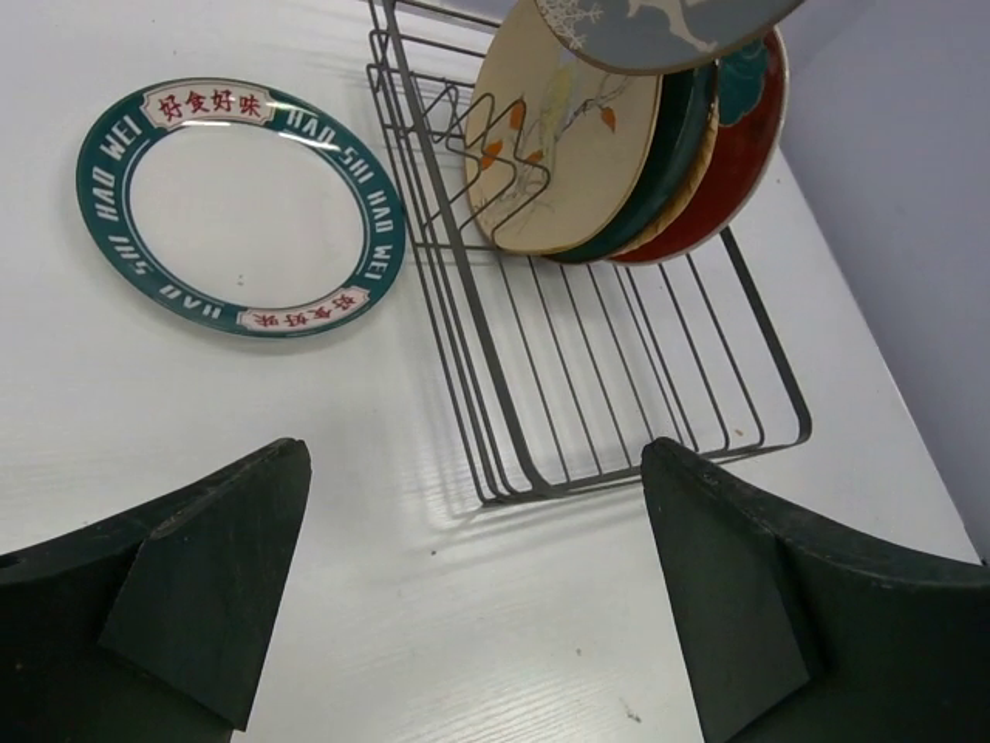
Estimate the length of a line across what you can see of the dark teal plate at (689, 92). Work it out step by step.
Real span ≈ 14.7 cm
Edge pixels: (587, 261), (715, 67)
Span in pixels = √((715 - 587)² + (261 - 67)²) = 232 px
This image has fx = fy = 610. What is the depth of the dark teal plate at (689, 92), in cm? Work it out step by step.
Distance from the camera = focal length × real span / span in pixels = 610 × 14.7 / 232 = 38.7 cm
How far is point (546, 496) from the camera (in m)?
0.428
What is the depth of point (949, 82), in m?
0.723
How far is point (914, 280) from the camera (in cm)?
76.3
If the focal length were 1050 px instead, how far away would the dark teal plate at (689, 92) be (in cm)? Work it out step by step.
Distance from the camera = focal length × real span / span in pixels = 1050 × 14.7 / 232 = 66.5 cm
